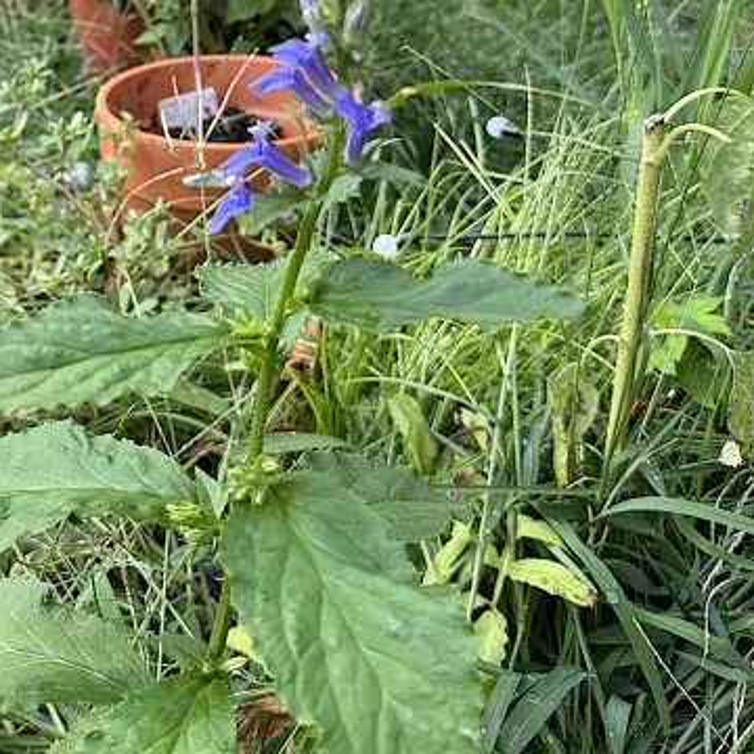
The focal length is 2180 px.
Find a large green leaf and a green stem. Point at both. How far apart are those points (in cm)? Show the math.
Large green leaf: at (40, 489), depth ≈ 108.0 cm
Green stem: at (275, 367), depth ≈ 105.9 cm
Difference across the image ≈ 13.0 cm
Depth difference = 108.0 - 105.9 = 2.1 cm
Total distance = sqrt(difference across the image^2 + depth difference^2) = sqrt(13.0^2 + 2.1^2) = 13.2 cm
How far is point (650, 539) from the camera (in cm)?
128.5
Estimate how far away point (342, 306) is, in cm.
101.3
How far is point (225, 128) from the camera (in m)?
1.712
